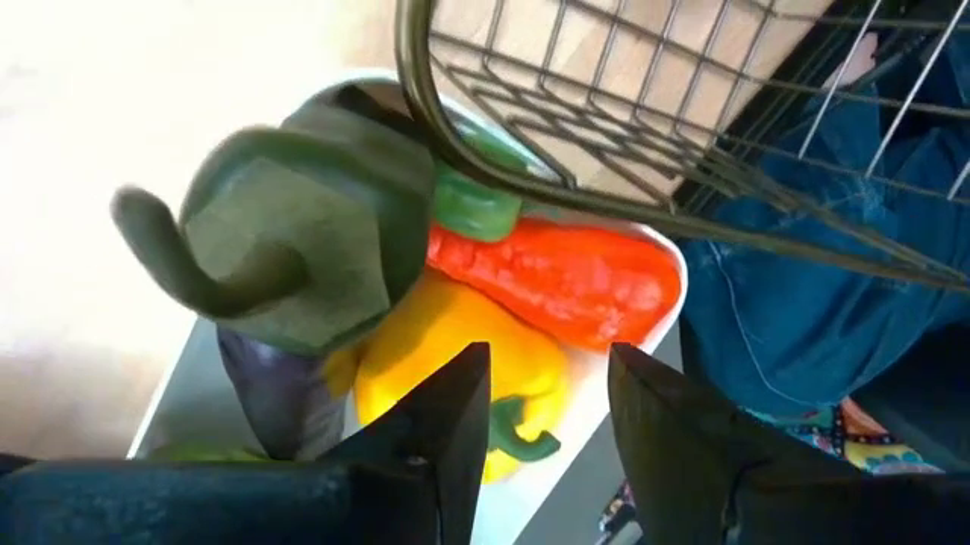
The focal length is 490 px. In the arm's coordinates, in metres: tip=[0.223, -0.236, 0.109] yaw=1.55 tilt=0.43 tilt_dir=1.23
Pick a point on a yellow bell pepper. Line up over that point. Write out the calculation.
Yellow bell pepper: at (446, 317)
Going straight down, the gripper lands at: (445, 255)
Error right in the image ~ -0.004 m
Error up in the image ~ -0.018 m
Image right, in the arm's axes = (cos(yaw), sin(yaw)) = (cos(1.55), sin(1.55)) = (0.021, 1.000)
Image up, in the arm's axes = (-sin(yaw), cos(yaw)) = (-1.000, 0.021)
Move = error right * image right + error up * image up = -0.004 * (0.021, 1.000) + (-0.018) * (-1.000, 0.021) = (0.018, -0.004) m
New position = tip + move = (0.223, -0.236) + (0.018, -0.004) = (0.241, -0.240) m
Length of the move = sqrt(0.018**2 + (-0.004)**2) = 0.018 m
Lined up before the move (within 0.02 m)? 0.018 < 0.02, so yes
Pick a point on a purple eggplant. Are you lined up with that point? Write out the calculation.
Purple eggplant: at (294, 401)
Going straight down, the gripper lands at: (445, 255)
Error right in the image ~ -0.054 m
Error up in the image ~ -0.035 m
Image right, in the arm's axes = (cos(yaw), sin(yaw)) = (cos(1.55), sin(1.55)) = (0.021, 1.000)
Image up, in the arm's axes = (-sin(yaw), cos(yaw)) = (-1.000, 0.021)
Move = error right * image right + error up * image up = -0.054 * (0.021, 1.000) + (-0.035) * (-1.000, 0.021) = (0.034, -0.055) m
New position = tip + move = (0.223, -0.236) + (0.034, -0.055) = (0.257, -0.291) m
Length of the move = sqrt(0.034**2 + (-0.055)**2) = 0.065 m
Lined up (within 0.02 m)? 0.065 >= 0.02, so no
